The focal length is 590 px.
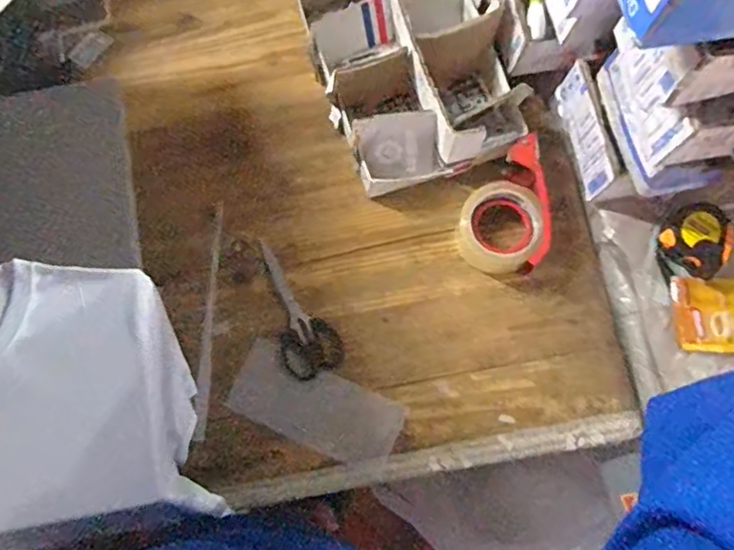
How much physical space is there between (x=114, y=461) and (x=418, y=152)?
0.487 metres

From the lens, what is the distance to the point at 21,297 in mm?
589

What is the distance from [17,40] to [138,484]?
612 millimetres

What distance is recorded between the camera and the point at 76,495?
0.575 metres

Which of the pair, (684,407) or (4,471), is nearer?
(684,407)

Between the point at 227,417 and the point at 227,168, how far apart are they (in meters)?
0.327

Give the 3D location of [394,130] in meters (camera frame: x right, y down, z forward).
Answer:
(0.033, -0.174, 0.720)

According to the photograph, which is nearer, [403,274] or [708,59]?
[708,59]

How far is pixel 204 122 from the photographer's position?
0.813 metres

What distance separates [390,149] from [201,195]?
25.4 centimetres

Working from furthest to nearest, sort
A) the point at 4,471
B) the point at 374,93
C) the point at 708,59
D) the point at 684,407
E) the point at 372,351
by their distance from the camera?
the point at 374,93 > the point at 372,351 > the point at 4,471 > the point at 708,59 > the point at 684,407

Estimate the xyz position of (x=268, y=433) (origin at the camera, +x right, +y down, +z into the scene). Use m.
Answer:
(-0.117, 0.189, 0.704)

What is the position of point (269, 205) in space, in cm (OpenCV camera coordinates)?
(-12.7, -9.1, 77.0)

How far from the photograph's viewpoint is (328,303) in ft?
2.391

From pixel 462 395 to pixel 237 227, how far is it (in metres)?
0.351

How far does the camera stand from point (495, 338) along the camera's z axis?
72.1cm

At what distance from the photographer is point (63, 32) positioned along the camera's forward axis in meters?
0.815

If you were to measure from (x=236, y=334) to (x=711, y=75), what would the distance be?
1.798ft

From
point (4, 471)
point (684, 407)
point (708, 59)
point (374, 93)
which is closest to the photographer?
point (684, 407)

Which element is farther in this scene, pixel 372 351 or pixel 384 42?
pixel 384 42

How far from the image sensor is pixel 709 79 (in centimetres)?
47.0

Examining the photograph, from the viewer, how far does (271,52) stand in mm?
834

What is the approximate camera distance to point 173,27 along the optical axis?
851mm
